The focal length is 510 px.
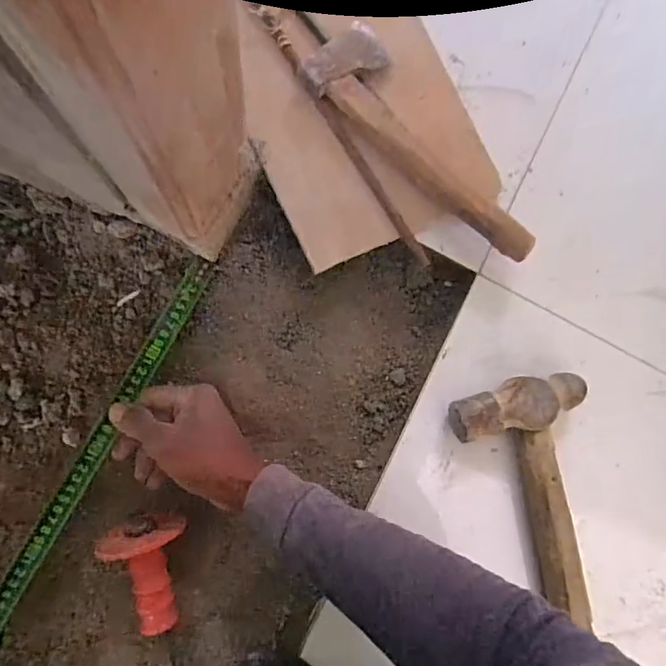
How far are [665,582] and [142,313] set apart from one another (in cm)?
59.2

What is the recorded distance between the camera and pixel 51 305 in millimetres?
519

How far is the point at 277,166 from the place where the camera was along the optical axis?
1.651 feet

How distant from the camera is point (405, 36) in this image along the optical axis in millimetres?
543

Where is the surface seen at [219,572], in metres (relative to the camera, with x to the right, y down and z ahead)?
(-0.110, 0.232, 0.494)

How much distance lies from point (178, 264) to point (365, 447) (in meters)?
0.266

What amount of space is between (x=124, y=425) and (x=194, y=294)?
0.449 ft

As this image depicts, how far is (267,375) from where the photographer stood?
1.686 ft

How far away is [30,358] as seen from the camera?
504 millimetres

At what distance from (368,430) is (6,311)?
1.260ft

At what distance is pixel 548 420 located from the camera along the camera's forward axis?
47.3cm

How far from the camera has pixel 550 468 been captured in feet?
1.560

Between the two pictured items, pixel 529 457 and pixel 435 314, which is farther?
pixel 435 314

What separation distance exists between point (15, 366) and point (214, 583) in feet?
0.947

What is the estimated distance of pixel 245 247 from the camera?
51.7 cm

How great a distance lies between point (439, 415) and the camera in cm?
50.0

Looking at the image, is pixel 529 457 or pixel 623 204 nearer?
pixel 529 457

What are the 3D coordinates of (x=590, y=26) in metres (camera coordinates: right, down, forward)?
(0.288, -0.343, 0.569)

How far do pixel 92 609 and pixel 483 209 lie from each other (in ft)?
1.747

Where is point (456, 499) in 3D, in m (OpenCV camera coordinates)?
(0.120, 0.161, 0.492)
